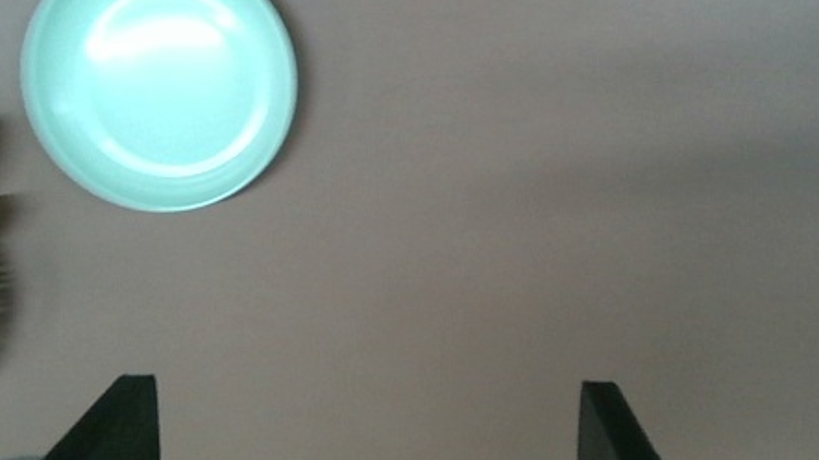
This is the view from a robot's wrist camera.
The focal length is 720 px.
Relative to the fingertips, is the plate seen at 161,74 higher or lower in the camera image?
Higher.
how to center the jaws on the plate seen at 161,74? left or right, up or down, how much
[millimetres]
184 mm left; 87 mm up.
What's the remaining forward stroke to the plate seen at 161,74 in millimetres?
Roughly 392 mm.
